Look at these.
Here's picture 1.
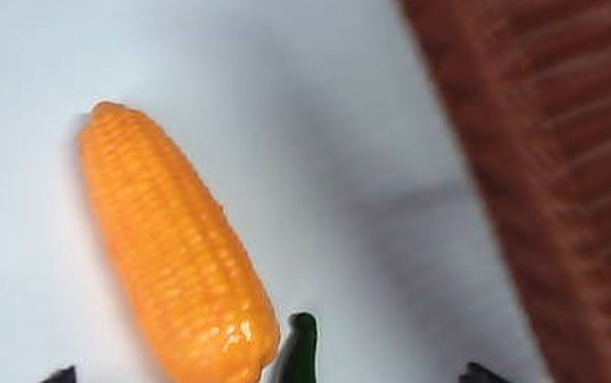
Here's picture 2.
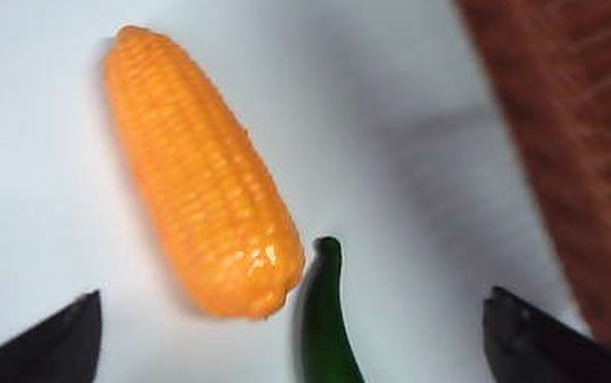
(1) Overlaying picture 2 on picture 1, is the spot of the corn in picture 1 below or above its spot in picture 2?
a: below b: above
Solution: a
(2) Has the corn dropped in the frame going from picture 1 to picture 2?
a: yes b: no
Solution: b
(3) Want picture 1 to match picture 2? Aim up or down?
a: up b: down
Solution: b
